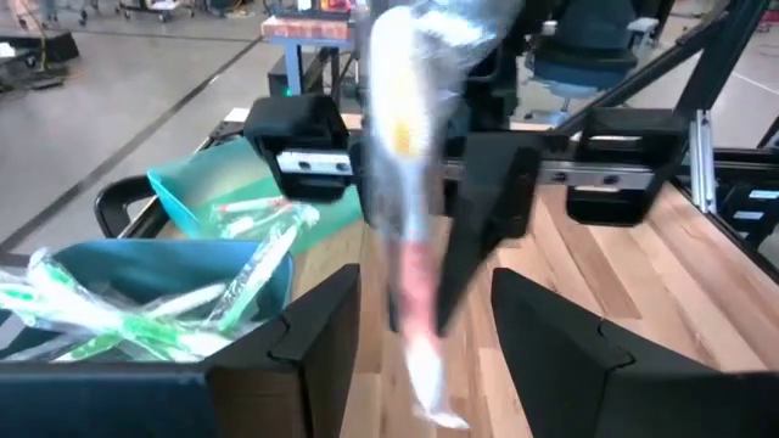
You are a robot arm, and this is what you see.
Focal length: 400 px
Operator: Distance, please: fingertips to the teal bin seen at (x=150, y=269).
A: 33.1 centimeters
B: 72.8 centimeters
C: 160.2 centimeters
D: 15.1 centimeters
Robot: A: 33.1 centimeters
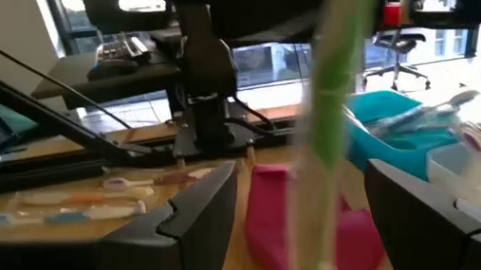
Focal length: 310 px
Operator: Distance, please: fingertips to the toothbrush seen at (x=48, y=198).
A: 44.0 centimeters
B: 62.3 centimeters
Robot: A: 44.0 centimeters
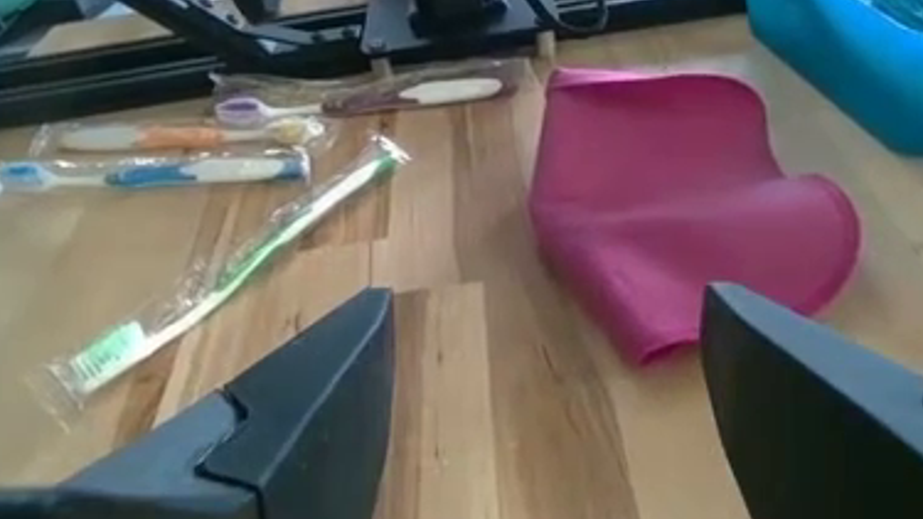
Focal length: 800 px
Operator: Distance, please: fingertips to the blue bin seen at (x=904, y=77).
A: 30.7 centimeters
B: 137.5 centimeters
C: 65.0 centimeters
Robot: A: 30.7 centimeters
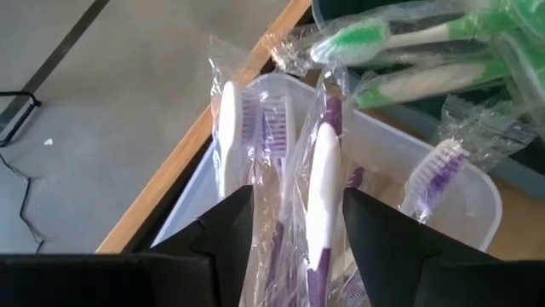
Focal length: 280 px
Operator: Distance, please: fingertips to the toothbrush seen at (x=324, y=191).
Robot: 1.2 centimeters
